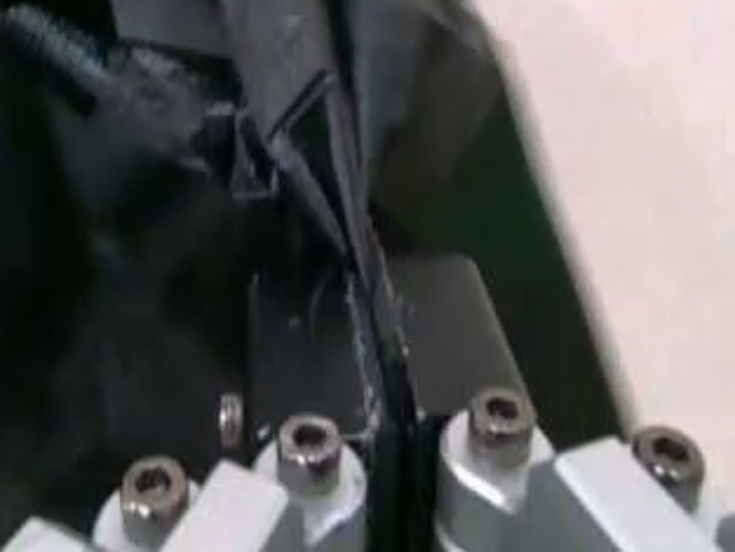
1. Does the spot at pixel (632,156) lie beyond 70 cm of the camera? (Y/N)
N.
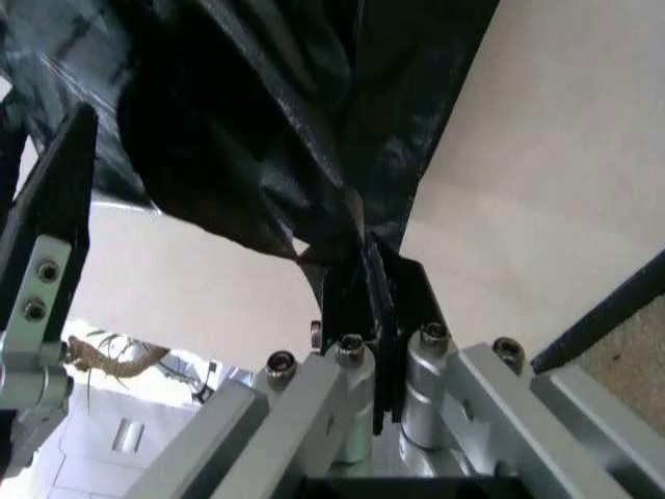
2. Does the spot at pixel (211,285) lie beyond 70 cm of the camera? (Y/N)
N.
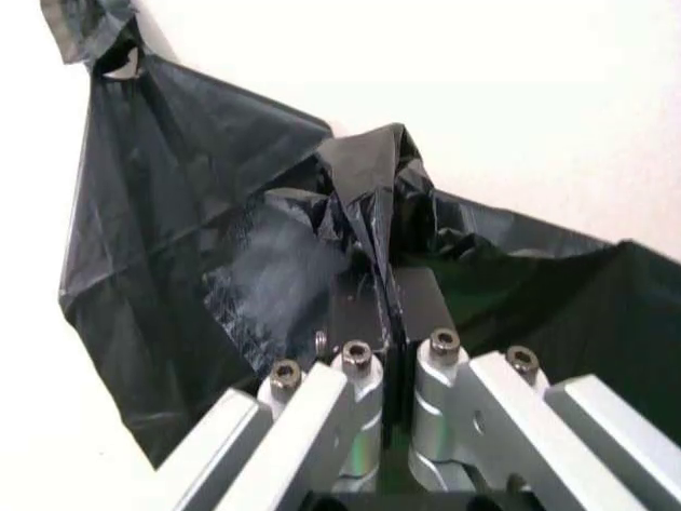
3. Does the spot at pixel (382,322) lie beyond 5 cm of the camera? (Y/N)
Y.
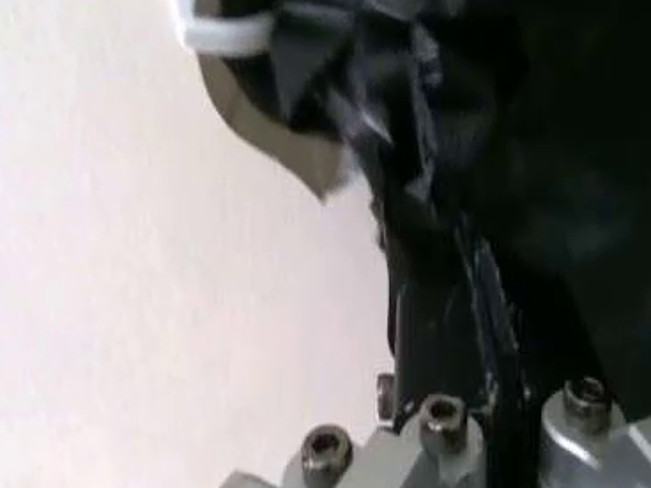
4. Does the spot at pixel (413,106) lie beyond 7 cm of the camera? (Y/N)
Y.
